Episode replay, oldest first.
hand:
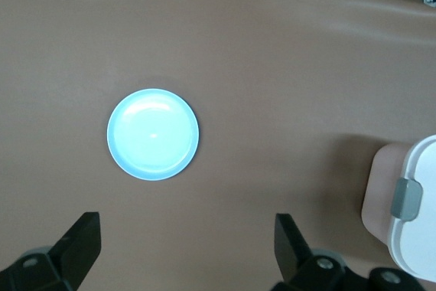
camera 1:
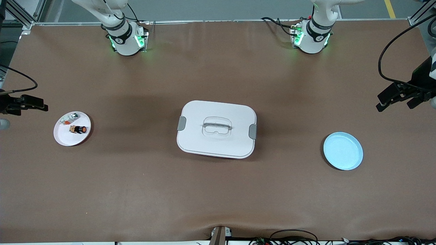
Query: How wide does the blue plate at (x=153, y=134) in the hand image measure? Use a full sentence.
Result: The physical width of the blue plate at (x=153, y=134) in the hand image comes out to 18.9 cm.
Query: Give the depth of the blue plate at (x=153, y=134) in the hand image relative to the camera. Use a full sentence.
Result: Looking through the camera, the blue plate at (x=153, y=134) in the hand image is about 61.2 cm away.
